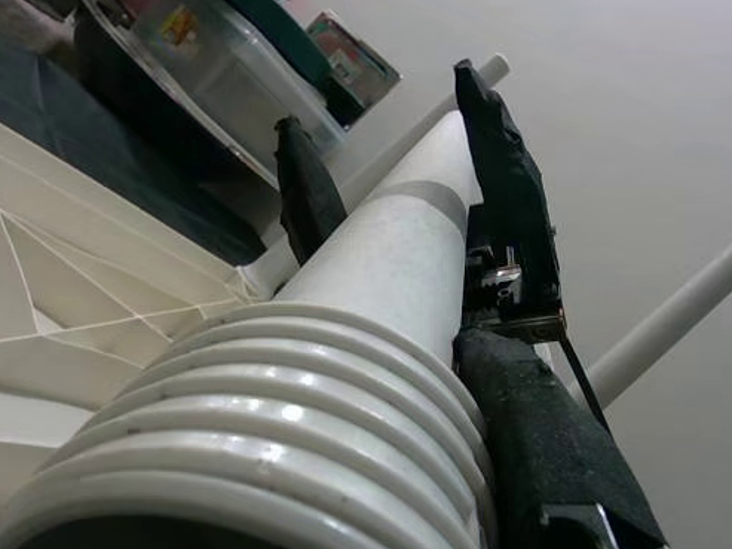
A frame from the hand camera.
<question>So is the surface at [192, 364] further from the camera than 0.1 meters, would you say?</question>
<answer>no</answer>
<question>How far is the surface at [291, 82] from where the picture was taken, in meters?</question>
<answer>Depth: 0.786 meters.</answer>
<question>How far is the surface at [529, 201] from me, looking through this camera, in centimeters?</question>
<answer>20.1 centimeters, roughly.</answer>
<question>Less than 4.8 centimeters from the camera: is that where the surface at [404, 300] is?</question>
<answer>no</answer>
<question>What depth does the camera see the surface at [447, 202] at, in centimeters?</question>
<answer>About 14.2 centimeters.</answer>
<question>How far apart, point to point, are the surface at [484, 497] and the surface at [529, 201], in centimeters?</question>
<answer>Roughly 15.3 centimeters.</answer>
